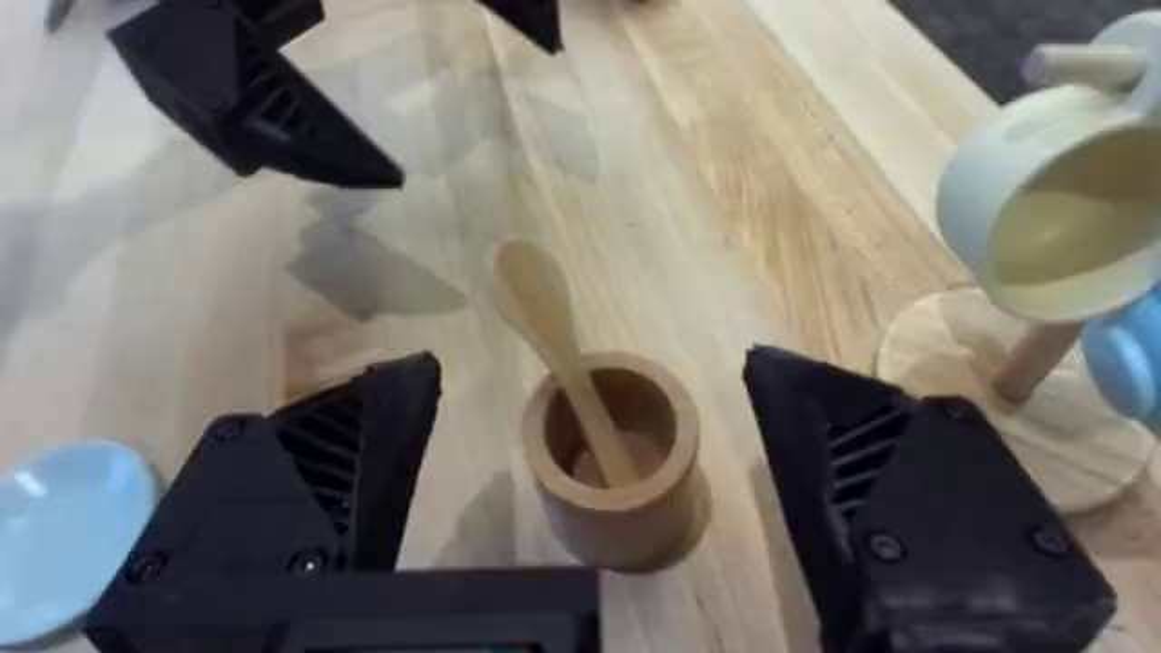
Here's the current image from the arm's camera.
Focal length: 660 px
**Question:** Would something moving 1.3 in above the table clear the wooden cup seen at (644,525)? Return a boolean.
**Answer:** false

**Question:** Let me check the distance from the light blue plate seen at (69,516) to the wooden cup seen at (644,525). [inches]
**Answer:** 9.3

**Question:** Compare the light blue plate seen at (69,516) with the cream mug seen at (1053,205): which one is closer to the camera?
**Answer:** cream mug

